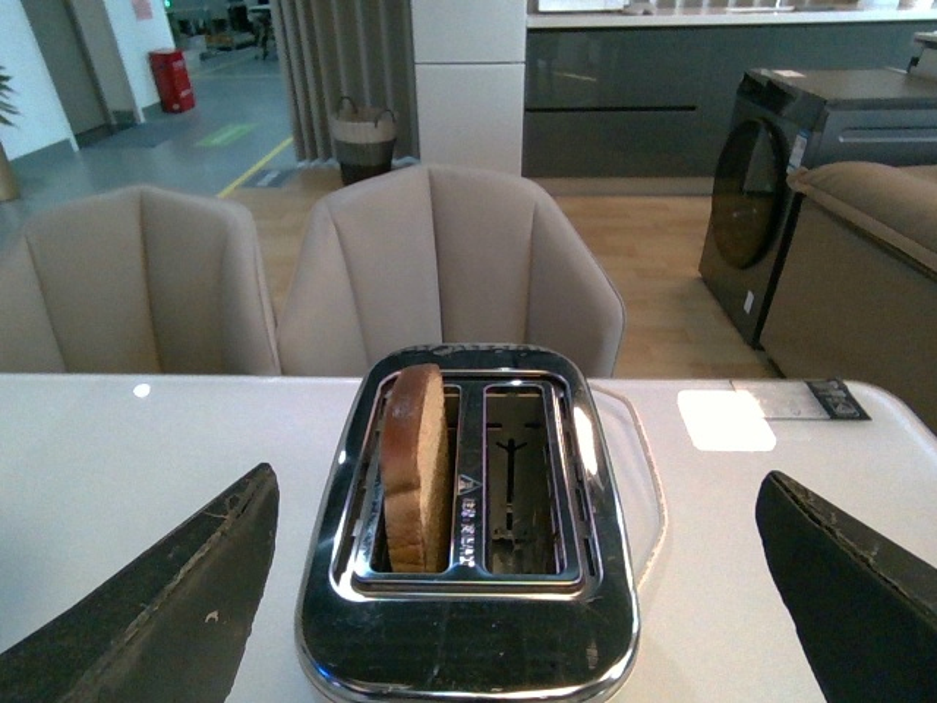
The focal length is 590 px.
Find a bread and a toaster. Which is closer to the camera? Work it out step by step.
Bread: pixel (415, 443), depth ≈ 26.9 cm
Toaster: pixel (529, 618), depth ≈ 23.8 cm
Comparison: 23.8 < 26.9
Closer to the camera: toaster
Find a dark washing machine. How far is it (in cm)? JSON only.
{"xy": [827, 106], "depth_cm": 169.3}
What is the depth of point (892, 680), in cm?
7.2
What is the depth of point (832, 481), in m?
0.563
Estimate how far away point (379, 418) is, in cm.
35.8
